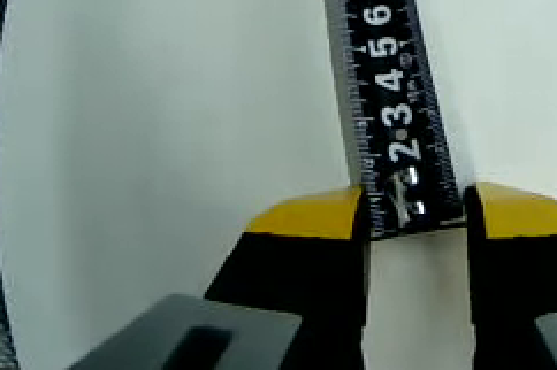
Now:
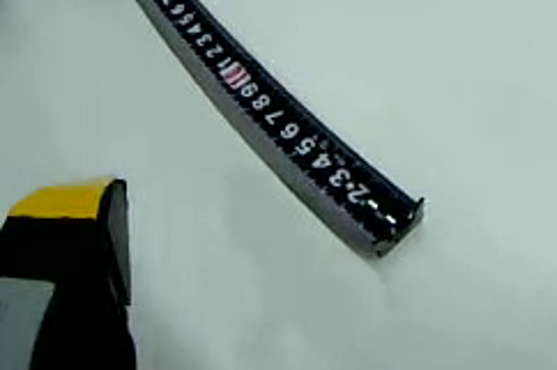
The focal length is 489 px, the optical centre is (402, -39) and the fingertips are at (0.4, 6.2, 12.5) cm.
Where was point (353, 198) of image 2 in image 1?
[393, 153]
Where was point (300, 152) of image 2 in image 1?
[371, 53]
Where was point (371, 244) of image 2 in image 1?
[373, 231]
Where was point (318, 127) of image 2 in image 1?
[413, 31]
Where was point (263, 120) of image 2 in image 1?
out of view
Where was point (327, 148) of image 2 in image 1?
[408, 67]
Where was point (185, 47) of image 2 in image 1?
out of view
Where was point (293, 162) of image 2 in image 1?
[355, 61]
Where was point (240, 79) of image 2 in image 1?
out of view
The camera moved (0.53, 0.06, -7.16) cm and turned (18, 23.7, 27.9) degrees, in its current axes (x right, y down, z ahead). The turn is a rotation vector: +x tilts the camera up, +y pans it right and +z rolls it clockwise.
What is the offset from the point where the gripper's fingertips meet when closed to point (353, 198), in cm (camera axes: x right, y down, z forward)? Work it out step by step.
In image 1: (393, 153)
Lens distortion: significant, but it mostly cancels in the depth
Corrected for the turn = (393, 153) rotated by (-18, -23.7, -27.9) degrees = (327, 409)
Parallax in y = 409 - 198 = 211 px
Pixels from centre = 409 - (-39) = 448 px
Depth = (focal length * move down - pixels from centre * move ahead) / parallax = (489 * 0.06 - 448 * (-7.16)) / 211 = (29.34 - (-3207.68)) / 211 = 3237.02 / 211 = 15.3 cm
Right of the camera: about -1.7 cm
Down from the camera: about 8.1 cm
From the fingertips = (right, down, depth) - fingertips = (-1.7, 8.1, 15.3) - (0.4, 6.2, 12.5) = (-2.1, 1.9, 2.8) cm
Between the fingers? no
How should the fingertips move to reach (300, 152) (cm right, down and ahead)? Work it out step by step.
In image 1: (371, 53)
Lens distortion: too large to triangulate
Depth by eye: about 17.9 cm
Right of the camera: about -4.0 cm
Down from the camera: about 7.5 cm
From the fingertips = (right, down, depth) - fingertips = (-4.0, 7.5, 17.9) - (0.4, 6.2, 12.5) = (-4.4, 1.3, 5.4) cm
Between the fingers? no
